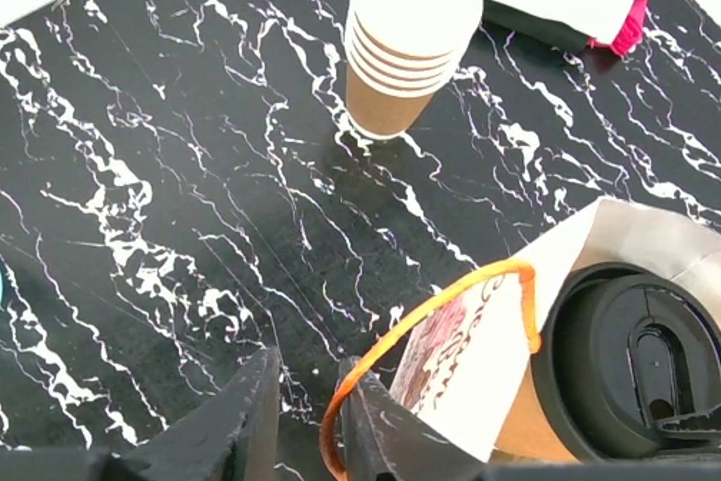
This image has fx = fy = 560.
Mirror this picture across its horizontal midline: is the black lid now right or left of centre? right
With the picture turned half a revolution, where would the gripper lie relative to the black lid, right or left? right
